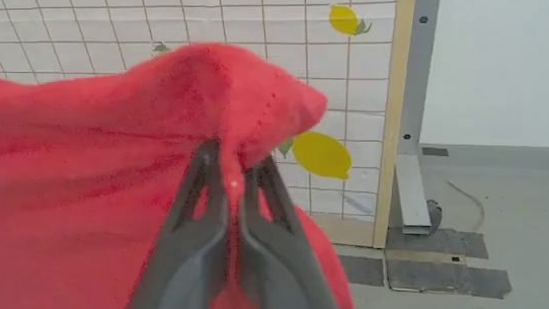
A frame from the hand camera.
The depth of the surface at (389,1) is 55.6 cm.
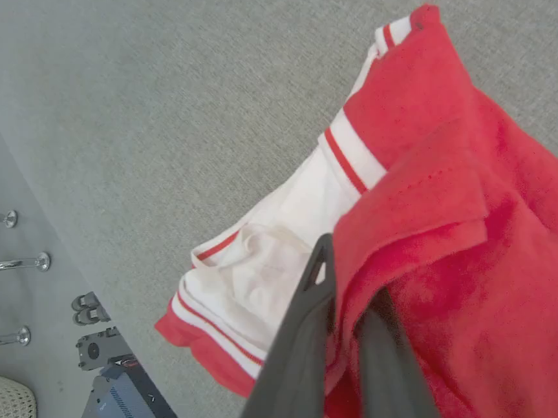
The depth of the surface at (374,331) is 6.8 cm.
